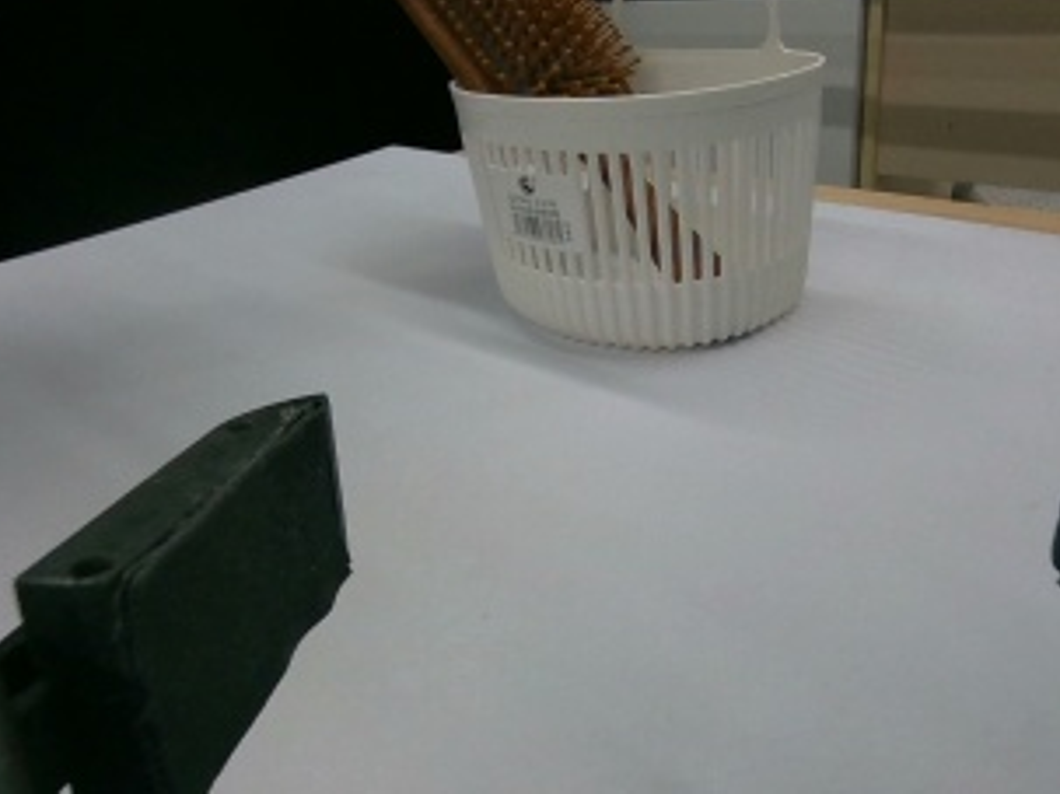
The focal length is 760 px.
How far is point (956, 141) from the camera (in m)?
1.386
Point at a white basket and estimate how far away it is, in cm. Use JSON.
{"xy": [641, 194], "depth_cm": 27.6}
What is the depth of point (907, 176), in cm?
147.6
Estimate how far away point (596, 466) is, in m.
0.249
